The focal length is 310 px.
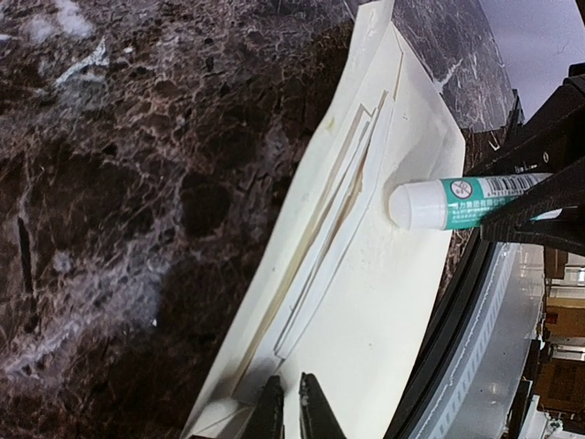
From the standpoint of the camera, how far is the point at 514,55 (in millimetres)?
428

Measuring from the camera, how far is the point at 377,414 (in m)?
0.132

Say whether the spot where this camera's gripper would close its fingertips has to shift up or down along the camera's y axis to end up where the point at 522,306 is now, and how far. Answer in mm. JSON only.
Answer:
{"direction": "down", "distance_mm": 82}

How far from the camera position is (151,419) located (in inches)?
2.75

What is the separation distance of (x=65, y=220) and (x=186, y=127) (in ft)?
0.133

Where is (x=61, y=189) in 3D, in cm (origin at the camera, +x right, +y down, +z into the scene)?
(-5.2, -0.7, 6.0)

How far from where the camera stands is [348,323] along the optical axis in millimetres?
118

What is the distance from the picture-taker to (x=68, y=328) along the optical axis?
0.195ft

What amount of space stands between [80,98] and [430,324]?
19.4cm

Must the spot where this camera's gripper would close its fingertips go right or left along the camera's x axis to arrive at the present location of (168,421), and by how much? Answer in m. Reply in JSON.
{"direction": "left", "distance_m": 0.036}

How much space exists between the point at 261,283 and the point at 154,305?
3.4 centimetres

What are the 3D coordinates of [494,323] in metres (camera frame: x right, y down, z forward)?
(0.212, 0.104, 0.257)

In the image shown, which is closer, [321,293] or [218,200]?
[218,200]

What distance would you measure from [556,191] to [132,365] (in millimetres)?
160

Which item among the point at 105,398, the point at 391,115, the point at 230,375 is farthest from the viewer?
the point at 391,115

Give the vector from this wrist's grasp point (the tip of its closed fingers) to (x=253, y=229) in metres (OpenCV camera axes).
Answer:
(-0.012, -0.051, 0.001)

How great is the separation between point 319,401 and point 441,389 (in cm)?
15.8

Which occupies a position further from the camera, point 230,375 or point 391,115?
point 391,115

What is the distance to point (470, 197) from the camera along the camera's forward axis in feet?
0.392

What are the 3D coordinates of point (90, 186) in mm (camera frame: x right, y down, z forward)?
(-46, -8, 65)

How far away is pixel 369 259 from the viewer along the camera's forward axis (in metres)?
0.126

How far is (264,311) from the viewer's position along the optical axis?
9.4cm

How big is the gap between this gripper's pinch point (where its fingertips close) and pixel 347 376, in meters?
0.036

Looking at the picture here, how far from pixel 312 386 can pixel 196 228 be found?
55 mm

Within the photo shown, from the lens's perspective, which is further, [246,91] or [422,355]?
[422,355]

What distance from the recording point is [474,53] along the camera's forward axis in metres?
0.277

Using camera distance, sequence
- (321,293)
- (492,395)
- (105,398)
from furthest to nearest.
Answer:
(492,395), (321,293), (105,398)
